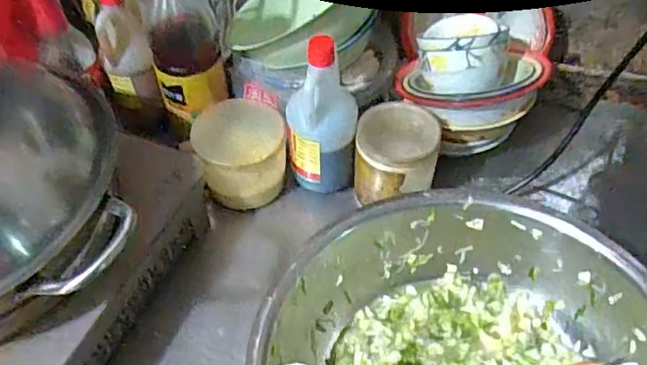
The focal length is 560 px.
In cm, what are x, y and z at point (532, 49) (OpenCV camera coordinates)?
(28.3, -18.0, 76.1)

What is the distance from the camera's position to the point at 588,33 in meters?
0.770

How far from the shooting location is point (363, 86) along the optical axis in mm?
766

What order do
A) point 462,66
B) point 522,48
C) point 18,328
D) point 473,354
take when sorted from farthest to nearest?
point 522,48, point 462,66, point 473,354, point 18,328

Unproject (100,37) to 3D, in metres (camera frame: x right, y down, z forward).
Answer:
(-0.278, -0.181, 0.702)

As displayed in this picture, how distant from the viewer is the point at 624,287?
532 millimetres

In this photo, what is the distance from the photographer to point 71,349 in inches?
20.23

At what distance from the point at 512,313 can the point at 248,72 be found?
432 mm

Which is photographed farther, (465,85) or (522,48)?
(522,48)

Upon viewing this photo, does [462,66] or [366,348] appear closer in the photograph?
[366,348]

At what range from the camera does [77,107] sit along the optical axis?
569 millimetres

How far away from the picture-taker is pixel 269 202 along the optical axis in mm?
743

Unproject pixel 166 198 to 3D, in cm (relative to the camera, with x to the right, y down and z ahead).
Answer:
(-17.7, 1.8, 63.1)

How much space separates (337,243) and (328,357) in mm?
123

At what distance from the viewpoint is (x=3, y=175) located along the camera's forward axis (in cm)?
52.4

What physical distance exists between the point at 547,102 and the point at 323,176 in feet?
1.154

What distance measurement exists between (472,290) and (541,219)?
114mm

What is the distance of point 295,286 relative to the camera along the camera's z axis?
547 millimetres

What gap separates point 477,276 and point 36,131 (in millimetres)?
491

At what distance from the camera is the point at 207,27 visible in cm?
66.6

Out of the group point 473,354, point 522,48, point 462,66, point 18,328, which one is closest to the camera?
point 18,328

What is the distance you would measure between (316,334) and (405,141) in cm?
24.2

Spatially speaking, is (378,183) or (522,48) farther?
(522,48)
